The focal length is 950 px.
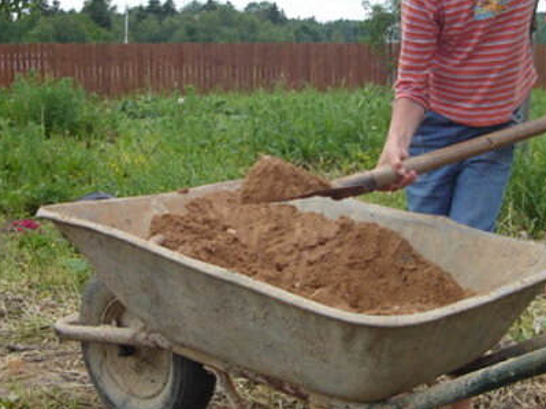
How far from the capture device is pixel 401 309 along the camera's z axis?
2650 millimetres

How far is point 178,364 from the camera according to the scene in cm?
311

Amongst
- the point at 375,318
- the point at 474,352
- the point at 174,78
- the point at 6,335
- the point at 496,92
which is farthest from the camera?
the point at 174,78

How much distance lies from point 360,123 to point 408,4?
5.18 meters

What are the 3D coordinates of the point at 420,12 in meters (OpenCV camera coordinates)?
(0.47, -0.61, 3.01)

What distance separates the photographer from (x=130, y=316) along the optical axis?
3.28 meters

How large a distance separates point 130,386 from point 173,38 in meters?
39.8

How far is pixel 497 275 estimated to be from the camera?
112 inches

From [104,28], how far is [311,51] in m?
27.0

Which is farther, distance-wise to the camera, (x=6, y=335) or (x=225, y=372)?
(x=6, y=335)

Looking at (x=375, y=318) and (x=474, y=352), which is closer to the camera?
(x=375, y=318)

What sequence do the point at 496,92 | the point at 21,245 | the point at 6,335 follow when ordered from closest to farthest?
the point at 496,92 < the point at 6,335 < the point at 21,245

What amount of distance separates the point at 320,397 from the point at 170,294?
53 cm

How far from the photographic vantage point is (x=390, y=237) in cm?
305

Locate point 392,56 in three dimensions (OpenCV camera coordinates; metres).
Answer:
(2.09, -2.59, 16.52)

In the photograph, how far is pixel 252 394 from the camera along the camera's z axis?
11.7 ft

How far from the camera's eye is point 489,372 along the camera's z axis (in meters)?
2.21

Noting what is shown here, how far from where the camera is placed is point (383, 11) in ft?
52.7

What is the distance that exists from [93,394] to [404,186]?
1.51 metres

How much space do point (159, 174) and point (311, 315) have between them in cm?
454

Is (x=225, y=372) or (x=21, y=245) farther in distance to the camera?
(x=21, y=245)

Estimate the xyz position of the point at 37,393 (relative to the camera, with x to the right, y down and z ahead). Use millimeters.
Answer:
(-884, 709, 3568)

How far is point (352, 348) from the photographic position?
2.25 m
